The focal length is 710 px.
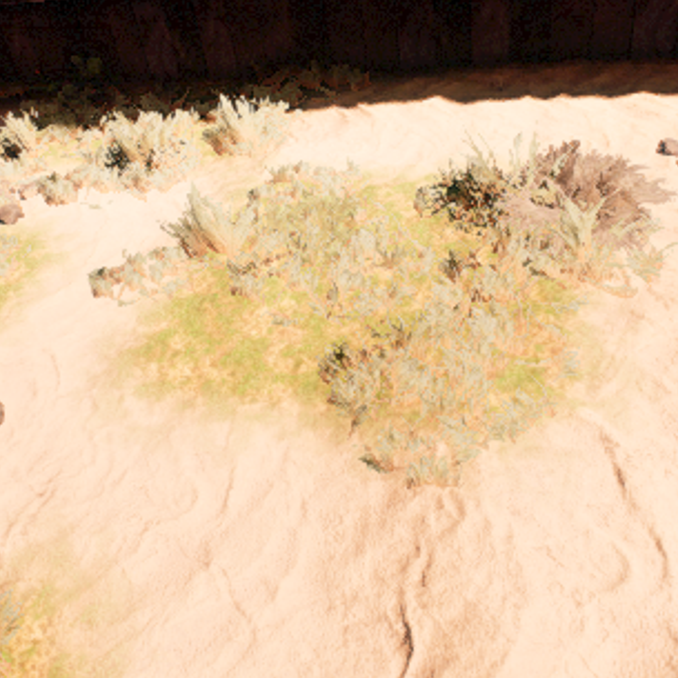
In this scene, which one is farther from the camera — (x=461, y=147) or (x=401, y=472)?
(x=461, y=147)

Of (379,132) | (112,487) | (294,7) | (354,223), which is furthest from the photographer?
(294,7)

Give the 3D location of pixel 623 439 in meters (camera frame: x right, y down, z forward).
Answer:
(0.97, 0.33, 2.56)

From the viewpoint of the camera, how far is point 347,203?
12.4 ft

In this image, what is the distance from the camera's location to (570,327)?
3.05 metres

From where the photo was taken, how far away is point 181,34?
584 centimetres

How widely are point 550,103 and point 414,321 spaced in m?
2.64

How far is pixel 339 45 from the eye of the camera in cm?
560

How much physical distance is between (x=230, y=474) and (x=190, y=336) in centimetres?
85

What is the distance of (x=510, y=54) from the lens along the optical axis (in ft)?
17.6

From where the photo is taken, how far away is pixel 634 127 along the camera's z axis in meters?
4.35

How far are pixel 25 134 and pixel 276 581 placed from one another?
4111mm

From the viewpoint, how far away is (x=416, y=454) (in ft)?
8.58

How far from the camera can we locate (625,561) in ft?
7.30

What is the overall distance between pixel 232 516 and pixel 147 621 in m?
0.43

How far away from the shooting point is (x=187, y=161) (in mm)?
4595

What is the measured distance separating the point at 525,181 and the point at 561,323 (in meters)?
0.86

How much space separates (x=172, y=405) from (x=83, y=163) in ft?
8.29

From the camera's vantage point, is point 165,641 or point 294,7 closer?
point 165,641

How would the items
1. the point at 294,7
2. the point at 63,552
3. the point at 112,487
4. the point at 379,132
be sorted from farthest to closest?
1. the point at 294,7
2. the point at 379,132
3. the point at 112,487
4. the point at 63,552

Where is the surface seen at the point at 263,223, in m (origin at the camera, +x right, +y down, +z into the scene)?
(-0.42, -0.66, 3.86)

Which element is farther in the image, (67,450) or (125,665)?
(67,450)

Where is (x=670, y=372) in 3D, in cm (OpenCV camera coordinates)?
(126, 11, 281)
